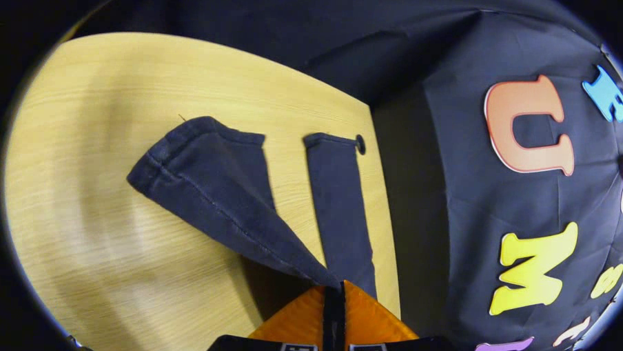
**Question:** Roughly how much farther back than pixel (x=166, y=269) is pixel (x=273, y=295), in inches?
**Answer:** 3.1

**Question:** Find the real distance, not the image one, between pixel (x=401, y=316) and pixel (x=166, y=269). Answer in inches.
**Answer:** 32.9

**Question:** Tell me how far into the scene pixel (x=291, y=59) sits, measured from the camera. Answer in inches.
**Answer:** 23.4

**Question:** Please verify whether the lens is less than 10 in from pixel (x=401, y=316).
**Answer:** No

